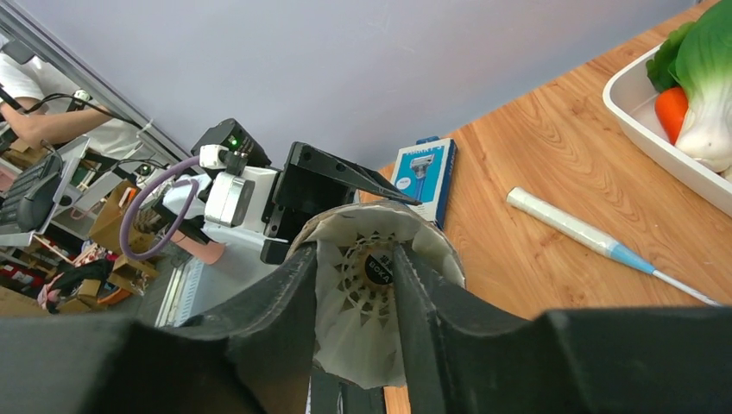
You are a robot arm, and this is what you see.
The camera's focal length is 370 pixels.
Operator: To center the gripper on the white racket handle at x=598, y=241, go left or right? Answer in a sentence.
Robot: I'd say right.
Operator: lateral offset of the white shuttlecock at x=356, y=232 from the gripper fingers? Answer in a sentence.
Robot: It comes to 4 millimeters right.
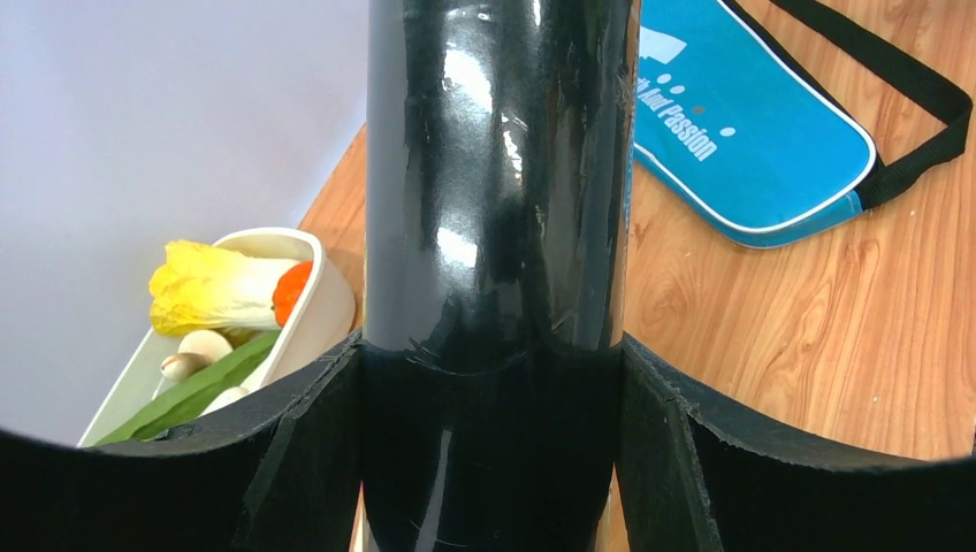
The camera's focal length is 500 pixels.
Operator: lateral offset of the black tube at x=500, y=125 from the gripper fingers? Answer in a sentence.
Robot: It comes to 2 millimeters right.
